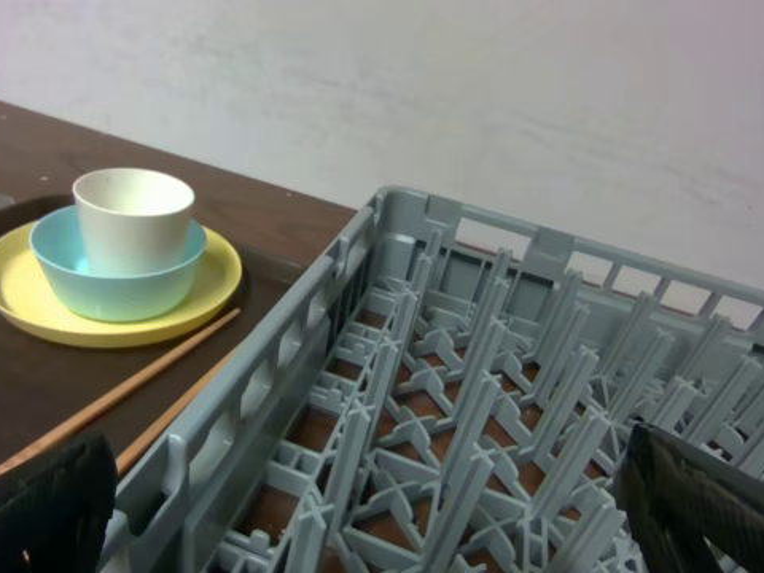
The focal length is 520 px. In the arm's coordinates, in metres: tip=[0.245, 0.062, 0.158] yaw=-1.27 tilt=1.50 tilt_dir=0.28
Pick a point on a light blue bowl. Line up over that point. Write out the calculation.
Light blue bowl: at (113, 300)
Going straight down, the gripper lands: below the image
Error right in the image ≈ -0.146 m
Error up in the image ≈ 0.231 m
Image right, in the arm's axes = (cos(yaw), sin(yaw)) = (cos(-1.27), sin(-1.27)) = (0.296, -0.955)
Image up, in the arm's axes = (-sin(yaw), cos(yaw)) = (0.955, 0.296)
Move = error right × image right + error up × image up = -0.146 × (0.296, -0.955) + 0.231 × (0.955, 0.296) = (0.177, 0.208) m
Goal = tip + move = (0.245, 0.062) + (0.177, 0.208) = (0.422, 0.270) m
Distance to move = √(0.177² + 0.208²) = 0.273 m
Lined up already (within 0.02 m)? 0.273 ≥ 0.02, so no
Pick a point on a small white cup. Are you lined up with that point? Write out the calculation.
Small white cup: at (134, 201)
Going straight down, the gripper lands: below the image
Error right in the image ≈ -0.151 m
Error up in the image ≈ 0.286 m
Image right, in the arm's axes = (cos(yaw), sin(yaw)) = (cos(-1.27), sin(-1.27)) = (0.296, -0.955)
Image up, in the arm's axes = (-sin(yaw), cos(yaw)) = (0.955, 0.296)
Move = error right × image right + error up × image up = -0.151 × (0.296, -0.955) + 0.286 × (0.955, 0.296) = (0.228, 0.229) m
Goal = tip + move = (0.245, 0.062) + (0.228, 0.229) = (0.473, 0.291) m
Distance to move = √(0.228² + 0.229²) = 0.323 m
Lined up (within 0.02 m)? 0.323 ≥ 0.02, so no
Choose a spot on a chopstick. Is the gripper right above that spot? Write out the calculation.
Chopstick: at (85, 416)
Going straight down, the gripper lands: below the image
Error right in the image ≈ -0.131 m
Error up in the image ≈ 0.152 m
Image right, in the arm's axes = (cos(yaw), sin(yaw)) = (cos(-1.27), sin(-1.27)) = (0.296, -0.955)
Image up, in the arm's axes = (-sin(yaw), cos(yaw)) = (0.955, 0.296)
Move = error right × image right + error up × image up = -0.131 × (0.296, -0.955) + 0.152 × (0.955, 0.296) = (0.106, 0.170) m
Goal = tip + move = (0.245, 0.062) + (0.106, 0.170) = (0.351, 0.232) m
Distance to move = √(0.106² + 0.170²) = 0.200 m
Lined up (within 0.02 m)? 0.200 ≥ 0.02, so no
